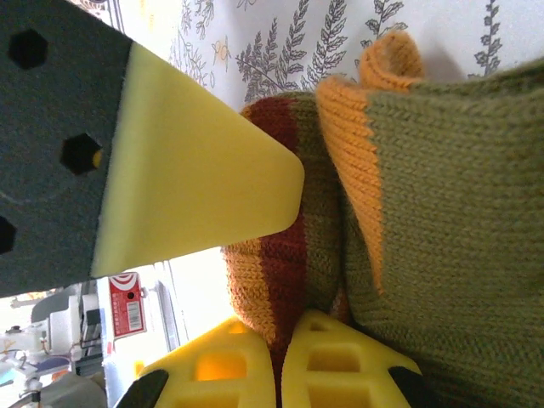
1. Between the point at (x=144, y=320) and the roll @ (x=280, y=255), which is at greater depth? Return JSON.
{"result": "point at (x=144, y=320)"}
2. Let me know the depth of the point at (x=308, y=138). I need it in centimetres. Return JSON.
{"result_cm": 8.4}
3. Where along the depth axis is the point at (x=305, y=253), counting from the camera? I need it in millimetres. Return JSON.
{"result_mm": 82}
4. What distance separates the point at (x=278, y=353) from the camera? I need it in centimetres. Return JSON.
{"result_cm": 7.1}
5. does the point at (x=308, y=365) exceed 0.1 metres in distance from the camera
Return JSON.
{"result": false}
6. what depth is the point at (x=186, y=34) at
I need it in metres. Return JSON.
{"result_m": 0.210}
